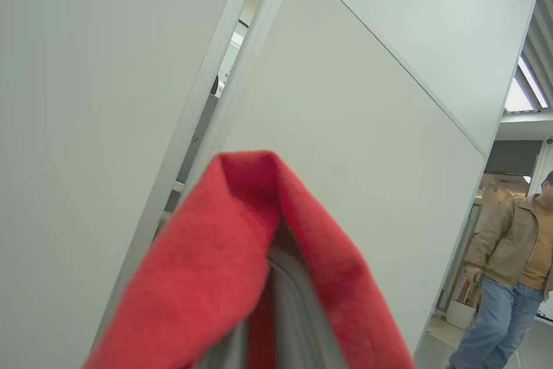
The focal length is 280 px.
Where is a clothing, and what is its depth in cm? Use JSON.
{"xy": [509, 305], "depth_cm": 179.6}
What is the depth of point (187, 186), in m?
0.497
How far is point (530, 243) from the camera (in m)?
1.783
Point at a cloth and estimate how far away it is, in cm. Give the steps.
Pixel: (535, 273)
Edge pixels: (532, 288), (547, 208)
Size in the image = √((547 − 532)² + (288 − 208)²) = 81 px
Real size ≈ 53.8 cm
Distance from the camera = focal length × real size / size in the image = 280 × 53.8 / 81 = 186.0 cm
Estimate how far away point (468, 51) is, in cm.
81.5
